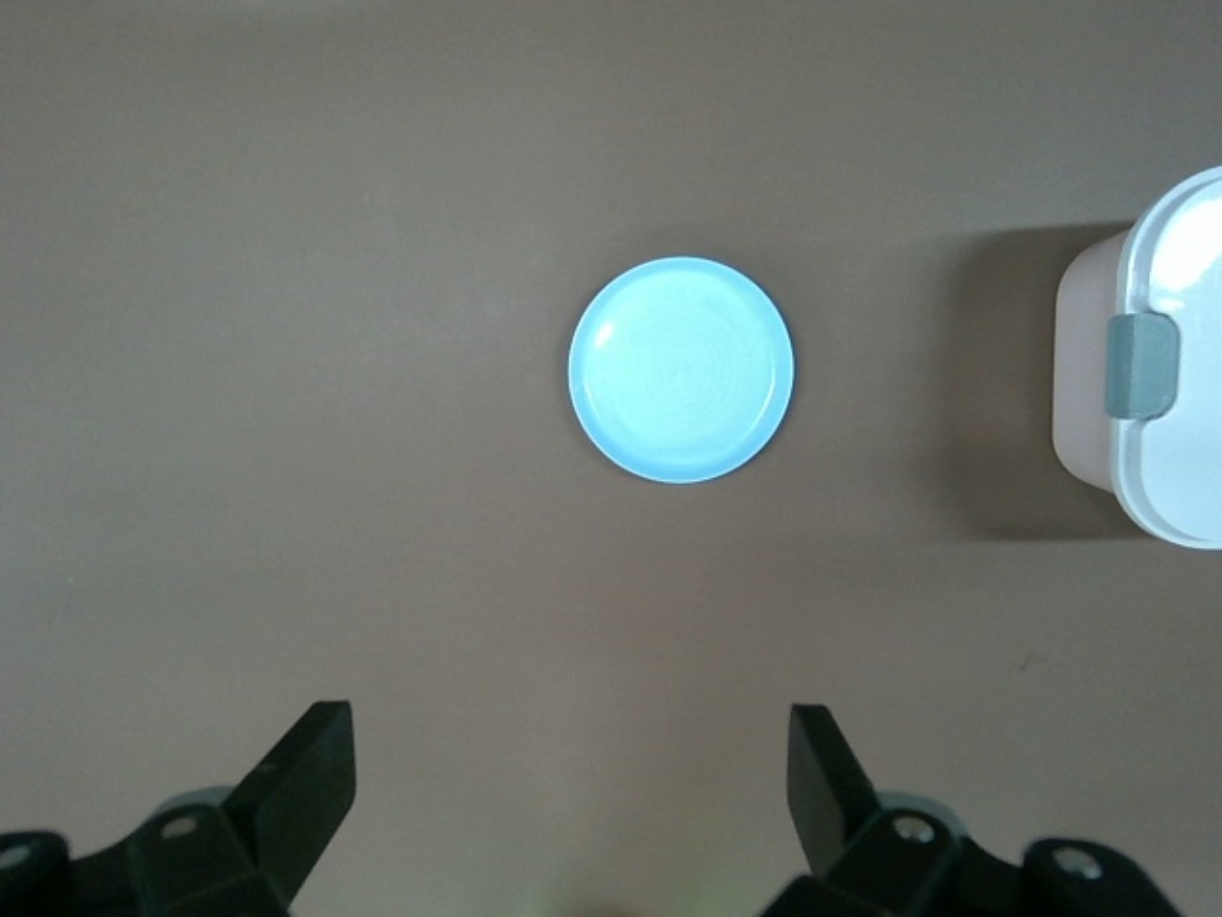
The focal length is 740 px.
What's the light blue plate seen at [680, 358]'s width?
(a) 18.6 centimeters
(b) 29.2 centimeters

a

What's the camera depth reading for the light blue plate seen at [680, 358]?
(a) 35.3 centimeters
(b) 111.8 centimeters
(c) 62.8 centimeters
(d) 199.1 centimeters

c

